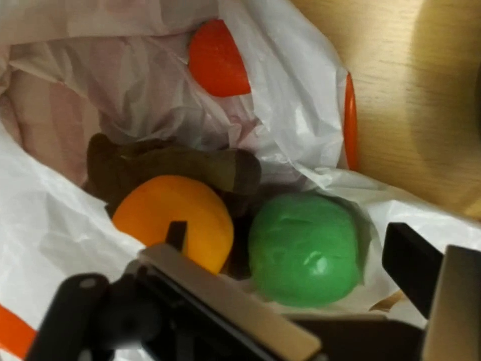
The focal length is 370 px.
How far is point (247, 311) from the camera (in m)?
0.087
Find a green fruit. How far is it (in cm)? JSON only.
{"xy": [304, 255], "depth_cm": 22.7}
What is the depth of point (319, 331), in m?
0.089
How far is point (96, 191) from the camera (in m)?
0.251
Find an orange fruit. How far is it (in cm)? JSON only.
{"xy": [157, 206], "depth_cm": 20.6}
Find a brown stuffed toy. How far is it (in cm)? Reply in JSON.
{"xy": [177, 160], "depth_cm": 24.1}
